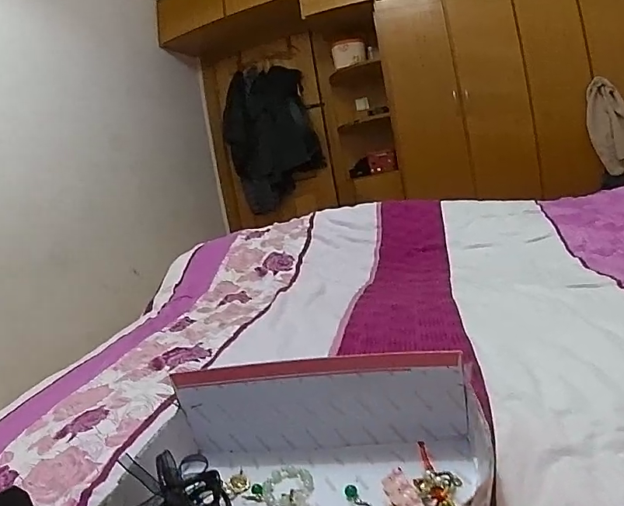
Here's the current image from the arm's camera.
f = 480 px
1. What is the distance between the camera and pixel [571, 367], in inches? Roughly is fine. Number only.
16
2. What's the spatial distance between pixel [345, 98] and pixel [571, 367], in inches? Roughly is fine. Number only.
118
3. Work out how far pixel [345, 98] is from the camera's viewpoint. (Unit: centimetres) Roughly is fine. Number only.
318
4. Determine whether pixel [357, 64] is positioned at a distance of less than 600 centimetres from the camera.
yep
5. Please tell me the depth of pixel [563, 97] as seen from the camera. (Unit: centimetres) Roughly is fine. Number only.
234
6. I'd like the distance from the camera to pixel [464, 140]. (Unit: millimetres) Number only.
2543
